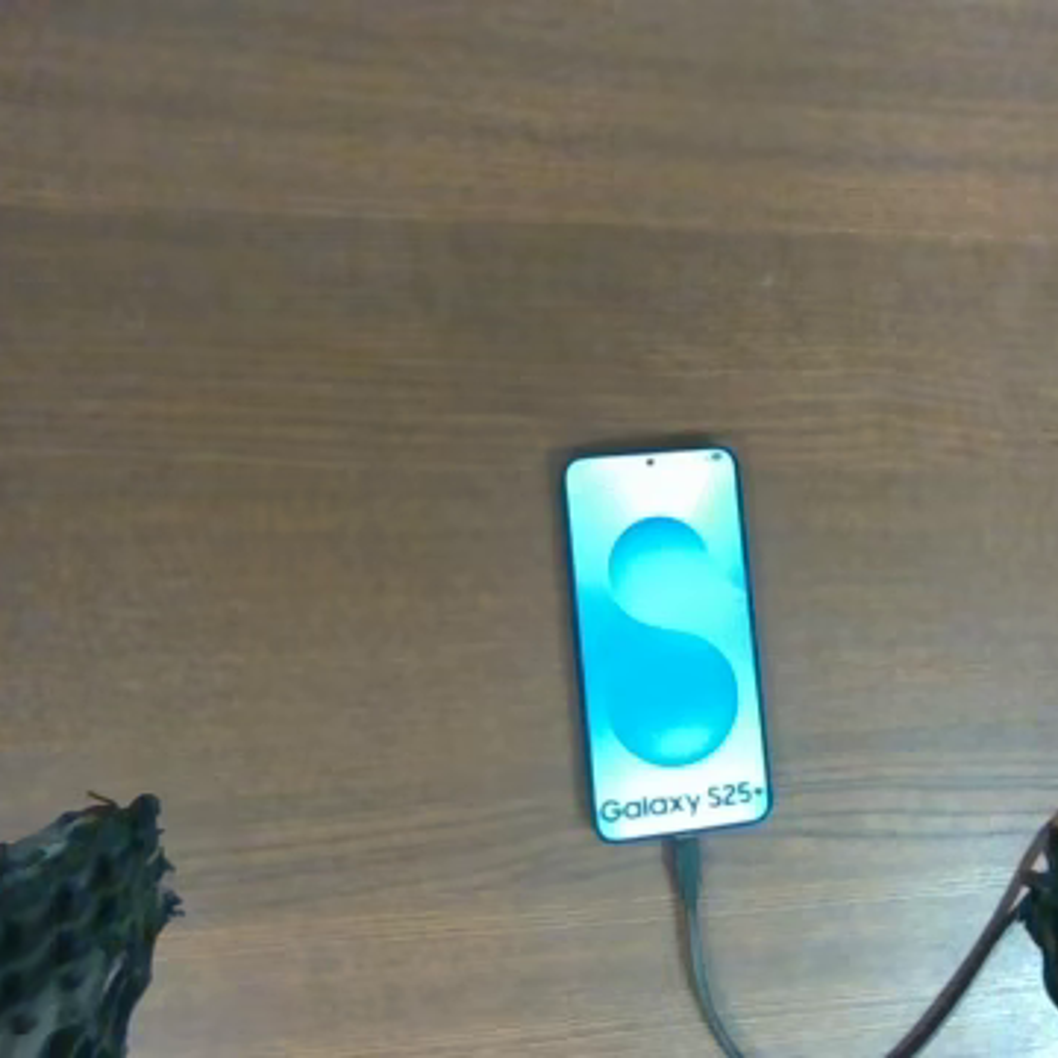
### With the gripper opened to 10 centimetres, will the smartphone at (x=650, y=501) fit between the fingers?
Yes.

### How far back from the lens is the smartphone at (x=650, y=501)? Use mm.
397

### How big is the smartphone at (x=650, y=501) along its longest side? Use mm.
156

